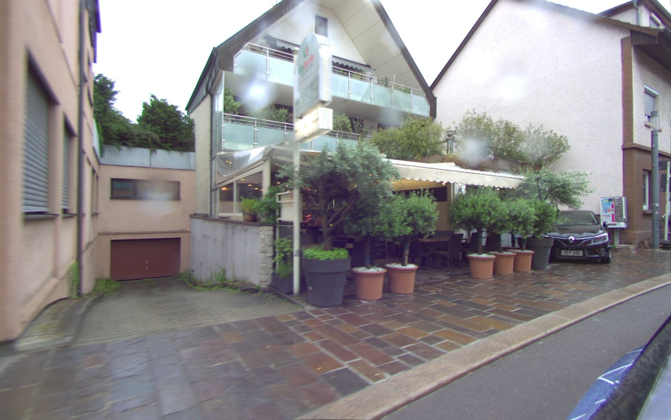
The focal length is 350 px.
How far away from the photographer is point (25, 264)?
351cm

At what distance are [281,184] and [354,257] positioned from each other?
2107mm

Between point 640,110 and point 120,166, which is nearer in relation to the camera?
point 640,110

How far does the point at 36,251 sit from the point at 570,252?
11.1m

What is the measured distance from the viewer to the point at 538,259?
27.6ft

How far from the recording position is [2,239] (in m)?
3.24

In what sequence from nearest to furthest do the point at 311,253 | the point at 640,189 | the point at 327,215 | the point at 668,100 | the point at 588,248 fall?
the point at 311,253 < the point at 327,215 < the point at 588,248 < the point at 640,189 < the point at 668,100

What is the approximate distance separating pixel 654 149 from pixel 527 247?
886 cm

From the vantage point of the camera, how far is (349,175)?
5.03m

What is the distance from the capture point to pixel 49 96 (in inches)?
213

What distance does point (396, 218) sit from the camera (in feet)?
17.9

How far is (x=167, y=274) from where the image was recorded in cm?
1969

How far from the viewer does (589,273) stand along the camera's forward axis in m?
7.59

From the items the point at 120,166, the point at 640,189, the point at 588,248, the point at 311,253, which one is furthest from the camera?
the point at 120,166

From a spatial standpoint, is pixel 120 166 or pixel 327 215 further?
pixel 120 166

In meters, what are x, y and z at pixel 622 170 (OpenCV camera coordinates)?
(10.20, -1.19, 12.12)

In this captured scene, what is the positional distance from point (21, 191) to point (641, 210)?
16156mm

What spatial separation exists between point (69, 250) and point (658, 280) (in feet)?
38.7

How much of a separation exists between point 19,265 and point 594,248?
11436mm

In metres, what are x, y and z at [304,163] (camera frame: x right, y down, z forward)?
(-0.42, -0.67, 5.65)

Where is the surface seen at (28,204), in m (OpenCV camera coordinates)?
(-3.57, -0.02, 4.11)

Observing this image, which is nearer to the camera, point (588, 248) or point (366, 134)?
point (588, 248)

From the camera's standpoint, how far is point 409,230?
217 inches
